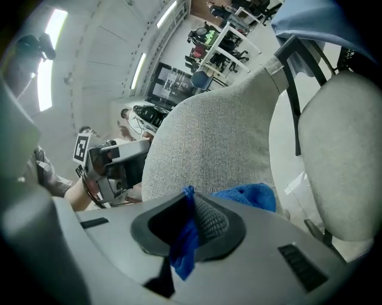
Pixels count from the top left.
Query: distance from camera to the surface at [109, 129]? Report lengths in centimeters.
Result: ~247.7 centimeters
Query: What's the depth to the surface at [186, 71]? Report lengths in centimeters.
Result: ~348.5 centimeters
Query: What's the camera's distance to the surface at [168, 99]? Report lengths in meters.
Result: ~4.345 meters
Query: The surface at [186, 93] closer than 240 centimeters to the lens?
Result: no
